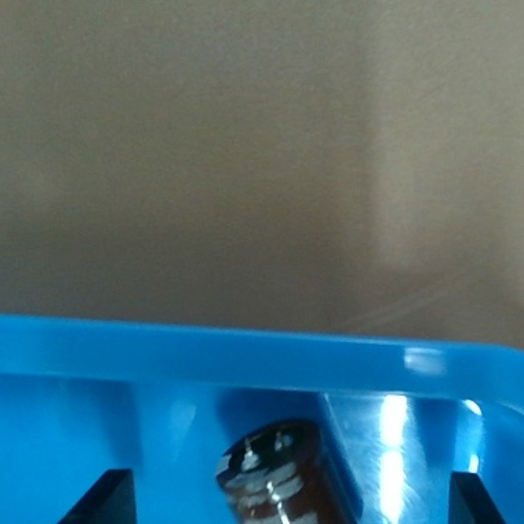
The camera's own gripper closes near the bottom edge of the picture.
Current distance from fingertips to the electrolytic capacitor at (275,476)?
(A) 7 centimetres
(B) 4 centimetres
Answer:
B
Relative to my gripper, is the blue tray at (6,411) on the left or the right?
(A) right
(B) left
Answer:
B
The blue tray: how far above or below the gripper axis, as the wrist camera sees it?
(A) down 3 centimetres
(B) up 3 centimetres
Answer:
B
